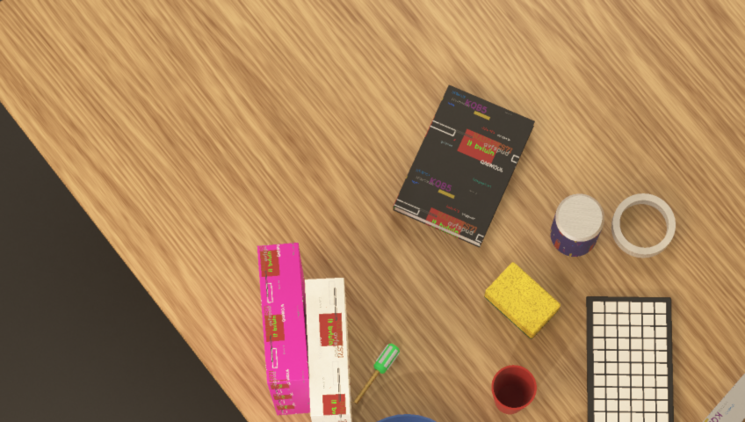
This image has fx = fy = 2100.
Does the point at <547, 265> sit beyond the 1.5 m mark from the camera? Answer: yes
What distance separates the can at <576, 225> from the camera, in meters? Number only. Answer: 3.16
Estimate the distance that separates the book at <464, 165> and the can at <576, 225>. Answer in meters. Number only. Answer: 0.22
